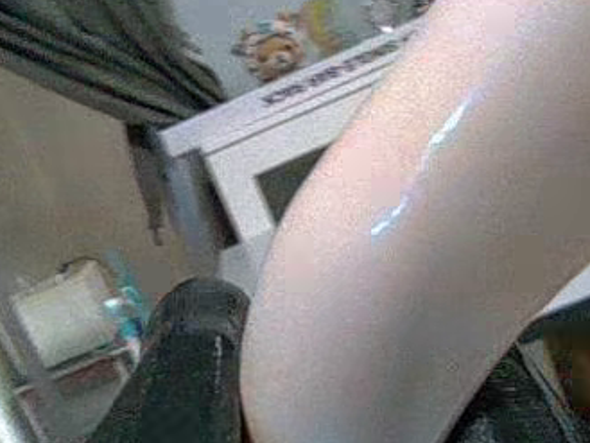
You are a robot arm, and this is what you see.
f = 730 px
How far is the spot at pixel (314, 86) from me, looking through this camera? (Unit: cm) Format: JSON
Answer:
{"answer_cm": 102.5}
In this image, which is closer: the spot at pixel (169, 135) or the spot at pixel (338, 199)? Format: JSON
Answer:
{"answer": "spot at pixel (338, 199)"}
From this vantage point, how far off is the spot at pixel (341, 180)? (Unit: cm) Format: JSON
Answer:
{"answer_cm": 6.3}
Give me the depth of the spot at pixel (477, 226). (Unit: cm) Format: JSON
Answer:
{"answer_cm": 5.7}
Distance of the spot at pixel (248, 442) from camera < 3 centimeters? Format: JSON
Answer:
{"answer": false}
